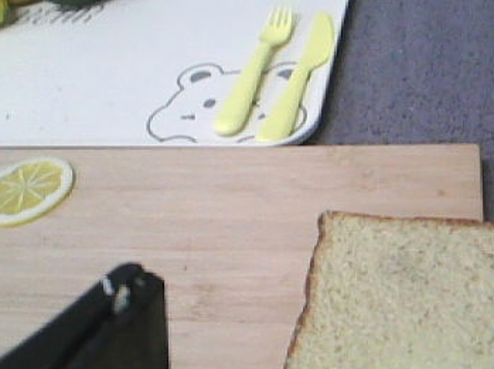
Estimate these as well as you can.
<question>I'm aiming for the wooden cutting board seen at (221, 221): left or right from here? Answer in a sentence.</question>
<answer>In the photo, the wooden cutting board is found to the left of the gripper.</answer>
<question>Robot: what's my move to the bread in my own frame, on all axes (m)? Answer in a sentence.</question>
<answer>Reaching the bread means the fingers travel 0.032 meters right, 0.133 meters down and 0.157 meters forward.</answer>
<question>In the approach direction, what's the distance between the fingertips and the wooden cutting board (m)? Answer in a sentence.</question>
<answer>Looking down the gripper's axis, the fingertips are behind the wooden cutting board by 0.257 meters.</answer>
